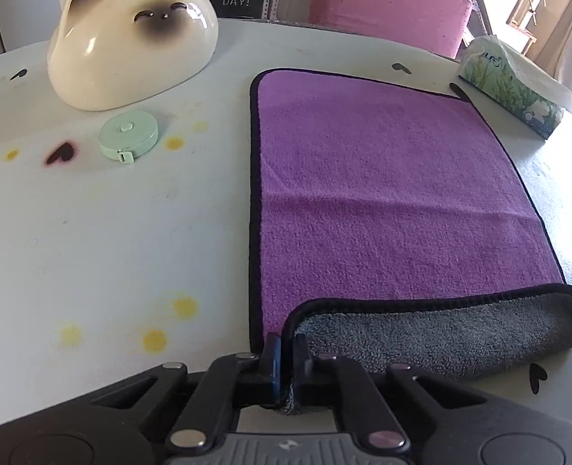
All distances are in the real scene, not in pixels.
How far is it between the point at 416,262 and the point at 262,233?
106mm

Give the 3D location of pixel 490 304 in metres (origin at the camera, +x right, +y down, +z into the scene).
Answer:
(0.143, 0.047, 0.198)

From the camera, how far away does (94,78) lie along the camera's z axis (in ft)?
0.764

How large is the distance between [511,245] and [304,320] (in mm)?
208

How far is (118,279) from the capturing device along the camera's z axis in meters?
0.181

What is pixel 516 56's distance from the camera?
1.182 feet

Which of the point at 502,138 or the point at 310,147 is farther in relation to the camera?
the point at 502,138

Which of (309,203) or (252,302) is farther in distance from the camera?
(309,203)

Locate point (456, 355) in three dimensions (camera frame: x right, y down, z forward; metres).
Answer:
(0.096, 0.067, 0.161)

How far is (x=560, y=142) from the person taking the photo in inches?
16.18

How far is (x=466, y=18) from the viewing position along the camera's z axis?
1.207m

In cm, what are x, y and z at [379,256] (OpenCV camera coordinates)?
(6.2, 1.5, 21.5)

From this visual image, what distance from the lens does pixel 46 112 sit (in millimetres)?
256

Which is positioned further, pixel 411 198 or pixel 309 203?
pixel 411 198

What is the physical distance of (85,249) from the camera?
7.40 inches

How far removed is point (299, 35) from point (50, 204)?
36.5cm

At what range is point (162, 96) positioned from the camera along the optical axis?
282 millimetres

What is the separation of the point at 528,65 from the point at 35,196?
616mm

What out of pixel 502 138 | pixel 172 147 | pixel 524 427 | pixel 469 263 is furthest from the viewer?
pixel 502 138

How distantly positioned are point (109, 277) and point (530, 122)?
557 millimetres

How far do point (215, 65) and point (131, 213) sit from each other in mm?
204

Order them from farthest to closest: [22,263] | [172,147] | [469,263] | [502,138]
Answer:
[502,138], [172,147], [469,263], [22,263]

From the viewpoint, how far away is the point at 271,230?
21.3 centimetres
